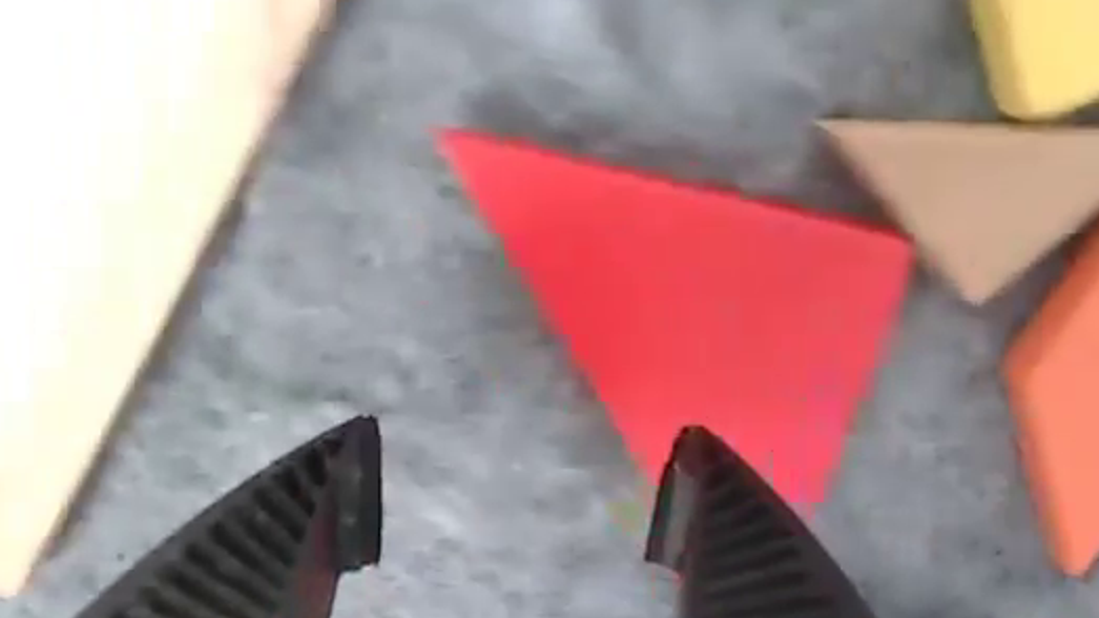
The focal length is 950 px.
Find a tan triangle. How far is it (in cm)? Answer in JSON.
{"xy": [984, 198], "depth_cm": 13.0}
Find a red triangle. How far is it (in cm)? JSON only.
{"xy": [700, 303], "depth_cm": 13.7}
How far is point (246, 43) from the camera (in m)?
0.122
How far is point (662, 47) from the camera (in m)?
0.131
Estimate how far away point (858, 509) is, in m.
0.153
